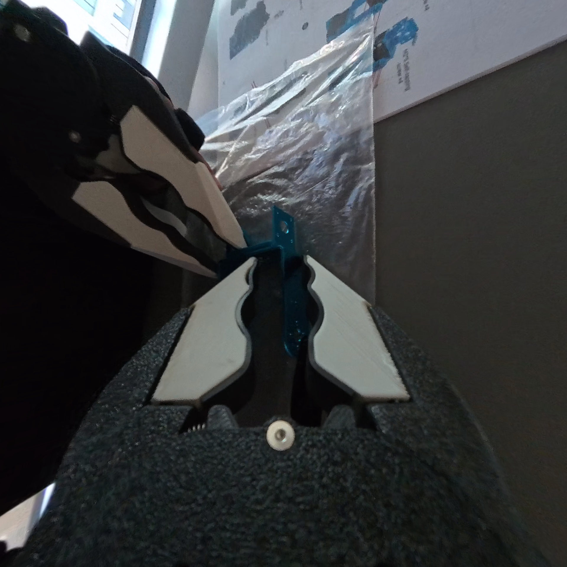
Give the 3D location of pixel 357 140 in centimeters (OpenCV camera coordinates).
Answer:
(4.6, -8.9, 14.7)

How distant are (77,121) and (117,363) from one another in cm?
22.1

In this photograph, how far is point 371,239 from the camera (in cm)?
13.7

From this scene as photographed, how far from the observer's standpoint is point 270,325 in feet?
0.554

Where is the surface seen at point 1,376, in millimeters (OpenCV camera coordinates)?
(-207, 68, 175)

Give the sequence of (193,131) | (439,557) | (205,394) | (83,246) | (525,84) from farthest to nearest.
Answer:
(83,246) > (193,131) > (525,84) > (205,394) > (439,557)

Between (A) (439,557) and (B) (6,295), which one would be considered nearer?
(A) (439,557)

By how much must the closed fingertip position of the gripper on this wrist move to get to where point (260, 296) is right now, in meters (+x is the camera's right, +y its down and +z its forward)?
(-0.016, 0.025, 0.024)

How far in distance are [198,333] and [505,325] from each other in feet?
0.414

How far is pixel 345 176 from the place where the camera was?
0.149 meters

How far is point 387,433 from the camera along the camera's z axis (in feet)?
0.181

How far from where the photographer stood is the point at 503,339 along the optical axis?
0.333 ft

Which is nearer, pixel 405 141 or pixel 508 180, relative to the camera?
pixel 508 180

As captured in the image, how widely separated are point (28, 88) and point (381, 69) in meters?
0.192

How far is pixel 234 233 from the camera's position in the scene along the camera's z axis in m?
0.159

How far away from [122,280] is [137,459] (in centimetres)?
24.4

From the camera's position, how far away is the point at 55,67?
0.119 m

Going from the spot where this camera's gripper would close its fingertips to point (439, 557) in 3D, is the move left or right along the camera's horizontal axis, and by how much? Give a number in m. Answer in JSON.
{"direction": "right", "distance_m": 0.025}

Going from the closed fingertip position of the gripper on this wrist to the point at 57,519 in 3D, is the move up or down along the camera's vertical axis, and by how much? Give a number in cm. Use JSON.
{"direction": "down", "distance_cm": 5.8}

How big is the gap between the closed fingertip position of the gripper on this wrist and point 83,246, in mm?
192

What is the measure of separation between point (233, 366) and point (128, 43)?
2.207 metres

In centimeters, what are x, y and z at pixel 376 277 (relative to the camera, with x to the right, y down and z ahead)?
(5.2, -0.3, 13.3)

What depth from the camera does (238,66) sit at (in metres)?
0.218

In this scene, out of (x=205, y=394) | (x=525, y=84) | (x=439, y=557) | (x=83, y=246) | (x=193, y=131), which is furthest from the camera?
(x=83, y=246)

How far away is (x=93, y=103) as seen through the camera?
12.6cm

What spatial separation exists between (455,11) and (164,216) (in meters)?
0.213

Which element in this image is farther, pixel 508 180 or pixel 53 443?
pixel 53 443
